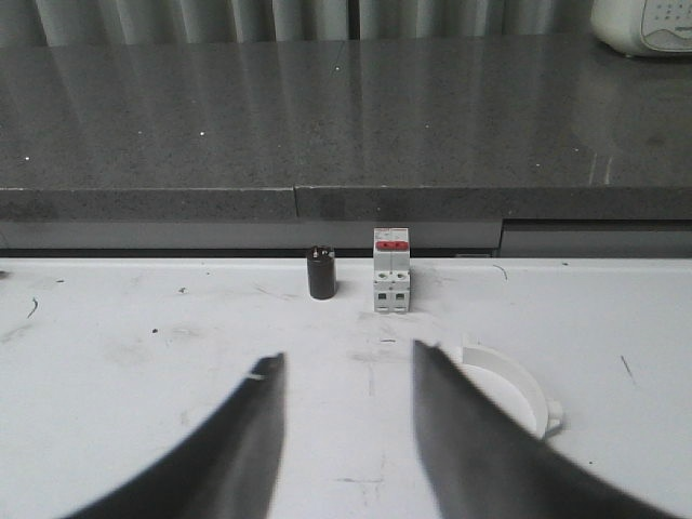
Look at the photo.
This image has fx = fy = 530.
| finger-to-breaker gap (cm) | 40.2 |
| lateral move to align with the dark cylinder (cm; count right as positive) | -2.9 |
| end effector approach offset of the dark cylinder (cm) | 40.8 |
